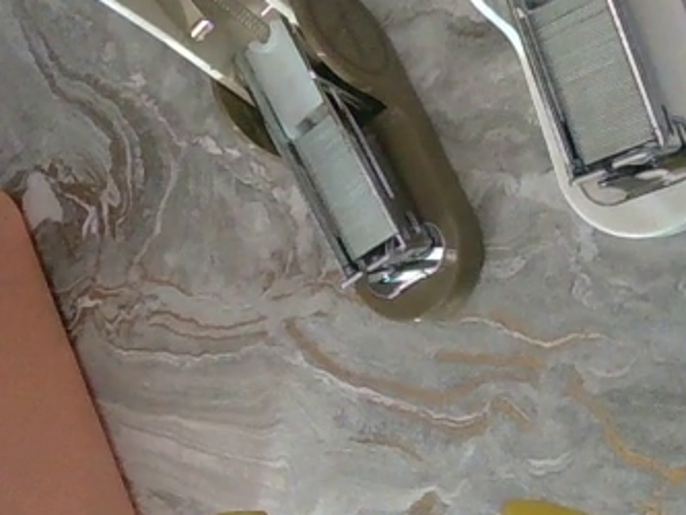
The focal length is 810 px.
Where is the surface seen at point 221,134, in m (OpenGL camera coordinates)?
(-0.029, 0.029, -0.193)

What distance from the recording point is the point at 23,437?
0.662 feet

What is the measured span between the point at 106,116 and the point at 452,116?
111 mm

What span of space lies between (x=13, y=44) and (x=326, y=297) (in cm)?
14.6

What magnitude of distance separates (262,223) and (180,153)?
3.3cm

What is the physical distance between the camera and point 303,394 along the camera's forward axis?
17.9 centimetres

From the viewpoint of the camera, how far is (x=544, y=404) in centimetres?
14.2

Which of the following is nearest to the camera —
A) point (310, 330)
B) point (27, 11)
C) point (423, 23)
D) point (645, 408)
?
point (645, 408)

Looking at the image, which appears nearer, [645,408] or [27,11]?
[645,408]

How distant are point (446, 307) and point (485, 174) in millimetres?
26

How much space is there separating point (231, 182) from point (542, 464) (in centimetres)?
9.6

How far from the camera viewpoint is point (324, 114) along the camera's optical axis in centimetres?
14.8

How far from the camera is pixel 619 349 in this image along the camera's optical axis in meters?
0.133

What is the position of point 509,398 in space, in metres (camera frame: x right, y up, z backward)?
(0.031, -0.026, -0.147)

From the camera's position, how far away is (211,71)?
0.154 meters

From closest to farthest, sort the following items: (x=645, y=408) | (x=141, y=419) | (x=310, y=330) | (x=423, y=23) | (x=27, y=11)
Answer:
(x=645, y=408) → (x=423, y=23) → (x=310, y=330) → (x=141, y=419) → (x=27, y=11)

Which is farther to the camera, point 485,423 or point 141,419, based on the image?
point 141,419

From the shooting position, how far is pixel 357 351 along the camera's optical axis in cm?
16.9

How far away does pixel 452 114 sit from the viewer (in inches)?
5.99

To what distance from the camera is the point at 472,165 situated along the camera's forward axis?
0.492ft

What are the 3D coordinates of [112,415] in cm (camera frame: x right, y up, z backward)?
(-6.3, -4.3, -22.4)

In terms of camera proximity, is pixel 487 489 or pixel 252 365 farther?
pixel 252 365
